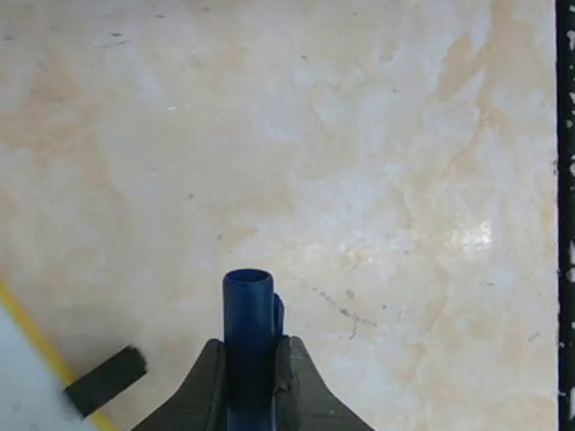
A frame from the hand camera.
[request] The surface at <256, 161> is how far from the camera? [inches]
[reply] 10.6 in
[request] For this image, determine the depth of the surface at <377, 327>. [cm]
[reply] 28.1 cm
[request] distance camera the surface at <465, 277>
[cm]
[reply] 28.5 cm
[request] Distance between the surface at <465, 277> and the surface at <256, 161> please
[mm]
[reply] 103 mm
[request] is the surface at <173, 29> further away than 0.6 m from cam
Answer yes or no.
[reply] no
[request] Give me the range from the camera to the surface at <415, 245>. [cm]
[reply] 28.1 cm
